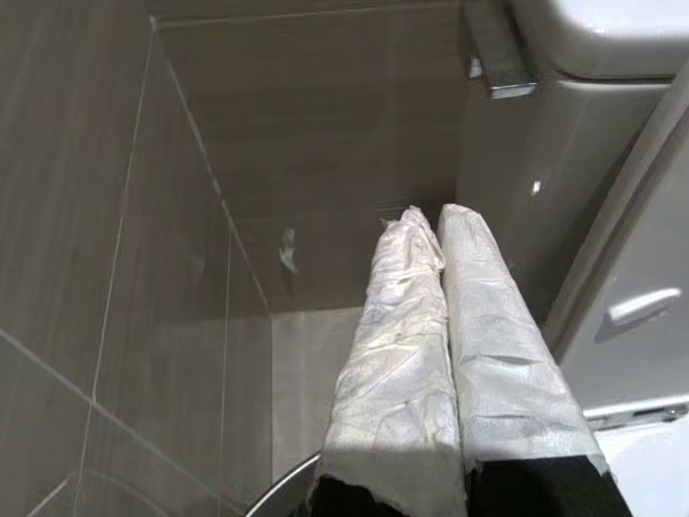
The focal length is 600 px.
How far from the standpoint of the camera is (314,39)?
57.2 centimetres

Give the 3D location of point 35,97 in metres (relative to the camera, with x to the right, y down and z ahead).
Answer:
(-0.160, -0.084, 0.320)

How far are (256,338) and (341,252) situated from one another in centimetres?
18.4

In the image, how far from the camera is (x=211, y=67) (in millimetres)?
591

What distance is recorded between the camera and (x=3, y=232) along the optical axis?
0.28 meters

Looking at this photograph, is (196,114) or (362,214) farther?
(362,214)

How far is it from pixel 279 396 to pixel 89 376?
654mm

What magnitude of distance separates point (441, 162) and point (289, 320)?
0.45m

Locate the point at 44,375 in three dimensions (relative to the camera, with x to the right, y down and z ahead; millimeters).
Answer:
(-149, 59, 306)

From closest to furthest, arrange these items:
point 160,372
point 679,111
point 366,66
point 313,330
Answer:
point 679,111
point 160,372
point 366,66
point 313,330

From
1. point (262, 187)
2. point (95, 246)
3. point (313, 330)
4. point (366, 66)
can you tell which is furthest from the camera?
point (313, 330)

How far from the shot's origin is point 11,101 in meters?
0.30

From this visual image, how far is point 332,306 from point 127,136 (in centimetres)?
63.4

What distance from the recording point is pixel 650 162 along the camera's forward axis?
0.28 m

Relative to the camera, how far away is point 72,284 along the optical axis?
34.4 cm

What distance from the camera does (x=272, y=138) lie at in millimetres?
687

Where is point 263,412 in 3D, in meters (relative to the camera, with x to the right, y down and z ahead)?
(-0.120, 0.232, 0.907)

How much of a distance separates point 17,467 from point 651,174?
0.33m

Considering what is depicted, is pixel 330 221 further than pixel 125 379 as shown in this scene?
Yes

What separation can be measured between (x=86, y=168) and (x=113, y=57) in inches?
4.27

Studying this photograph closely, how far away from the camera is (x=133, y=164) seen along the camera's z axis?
459 millimetres

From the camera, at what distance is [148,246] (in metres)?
0.48

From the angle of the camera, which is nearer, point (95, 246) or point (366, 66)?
point (95, 246)
